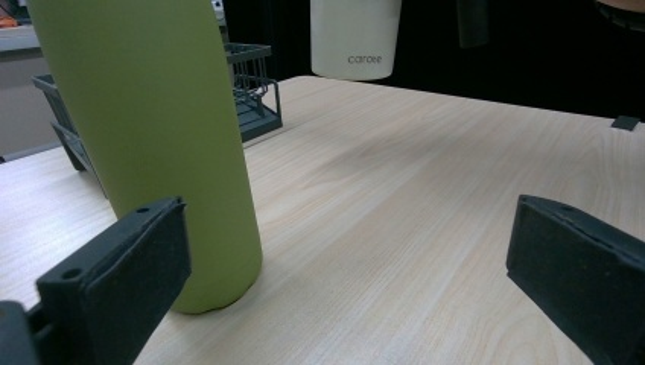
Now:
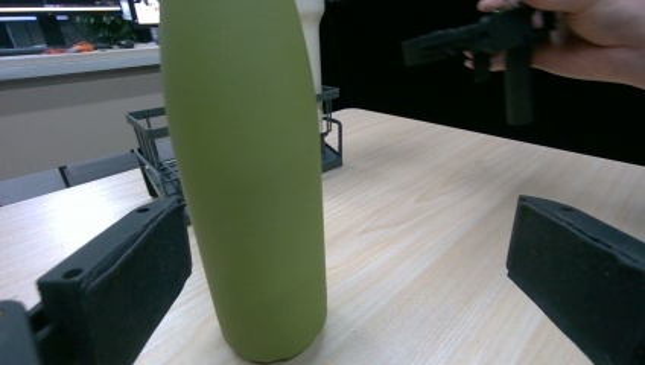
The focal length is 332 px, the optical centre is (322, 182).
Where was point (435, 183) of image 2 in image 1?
[381, 138]
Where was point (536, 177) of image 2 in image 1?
[476, 128]
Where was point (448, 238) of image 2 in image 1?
[389, 186]
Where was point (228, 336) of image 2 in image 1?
hidden
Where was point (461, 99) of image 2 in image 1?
[411, 63]
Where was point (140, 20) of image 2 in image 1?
out of view
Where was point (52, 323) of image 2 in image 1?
on the gripper
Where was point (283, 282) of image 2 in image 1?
[203, 224]
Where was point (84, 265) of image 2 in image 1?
on the gripper
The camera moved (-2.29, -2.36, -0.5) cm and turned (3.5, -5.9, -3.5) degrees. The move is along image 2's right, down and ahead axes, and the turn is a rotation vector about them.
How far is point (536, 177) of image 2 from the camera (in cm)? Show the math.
Match in image 1: (476, 128)
Lens distortion: small
Corrected for the turn = (476, 128) rotated by (-3.5, 5.9, 3.5) degrees = (521, 157)
Parallax in y = 157 − 177 = -20 px
Pixels from centre = 157 − 182 = -25 px
Depth = (focal length × move down − pixels from centre × move ahead) ÷ parallax = (332 × (-2.36) − (-25) × (-0.5)) ÷ (-20) = (-783.52 − 12.5) ÷ (-20) = -796.02 ÷ (-20) = 39.8 cm
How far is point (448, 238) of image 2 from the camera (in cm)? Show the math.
Match in image 1: (389, 186)
Lens distortion: small
Corrected for the turn = (389, 186) rotated by (-3.5, 5.9, 3.5) degrees = (425, 212)
Parallax in y = 212 − 238 = -26 px
Pixels from centre = 212 − 182 = 30 px
Depth = (focal length × move down − pixels from centre × move ahead) ÷ parallax = (332 × (-2.36) − 30 × (-0.5)) ÷ (-26) = (-783.52 − (-15)) ÷ (-26) = -768.52 ÷ (-26) = 29.6 cm
